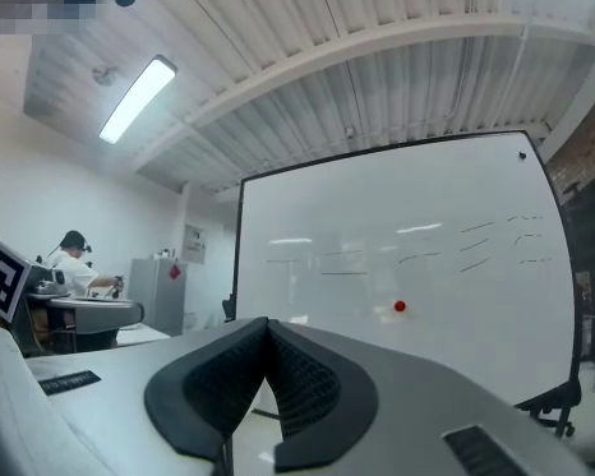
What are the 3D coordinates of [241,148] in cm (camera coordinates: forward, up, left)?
(250.2, 128.1, 77.8)

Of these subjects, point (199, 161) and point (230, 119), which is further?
point (199, 161)

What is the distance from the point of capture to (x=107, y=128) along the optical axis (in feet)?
3.94

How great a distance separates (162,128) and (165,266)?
187.5 centimetres

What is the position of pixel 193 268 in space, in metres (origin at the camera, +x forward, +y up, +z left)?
(3.257, -0.604, 1.905)

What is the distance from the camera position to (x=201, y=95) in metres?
1.56

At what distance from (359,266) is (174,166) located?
11.130 ft

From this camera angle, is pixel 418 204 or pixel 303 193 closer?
pixel 418 204

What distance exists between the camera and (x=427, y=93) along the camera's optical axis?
5.506 feet

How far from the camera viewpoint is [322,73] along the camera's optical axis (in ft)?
4.86

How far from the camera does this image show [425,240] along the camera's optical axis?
1.944 feet

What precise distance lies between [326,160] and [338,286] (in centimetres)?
50.1

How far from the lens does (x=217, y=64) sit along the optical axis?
49.77 inches

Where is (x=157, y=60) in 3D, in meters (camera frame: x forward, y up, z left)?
(0.789, 1.224, 0.932)

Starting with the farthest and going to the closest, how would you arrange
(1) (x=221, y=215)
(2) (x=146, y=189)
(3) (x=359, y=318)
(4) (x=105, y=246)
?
(1) (x=221, y=215)
(2) (x=146, y=189)
(4) (x=105, y=246)
(3) (x=359, y=318)

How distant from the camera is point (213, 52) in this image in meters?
1.15

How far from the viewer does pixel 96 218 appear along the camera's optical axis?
1867mm

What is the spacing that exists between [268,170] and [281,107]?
4.244 ft

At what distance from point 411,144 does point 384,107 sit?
1.79m

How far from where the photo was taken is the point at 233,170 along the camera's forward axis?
10.096ft

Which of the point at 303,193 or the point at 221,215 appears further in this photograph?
the point at 221,215

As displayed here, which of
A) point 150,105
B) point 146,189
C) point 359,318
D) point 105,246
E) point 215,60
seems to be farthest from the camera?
point 146,189

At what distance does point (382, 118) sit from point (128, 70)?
289.9cm
